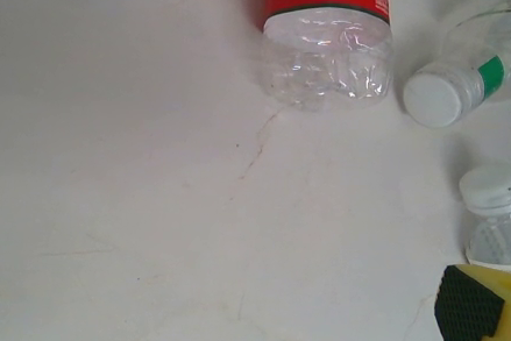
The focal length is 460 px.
Operator: If someone looks at this photo as it is, which side, left or right, should they search for the white cap located at 494,189?
[a] right [b] left
Robot: [a] right
Operator: Would a person facing the camera need to reach to their right to get the white cap located at 494,189?
[a] yes [b] no
Robot: [b] no
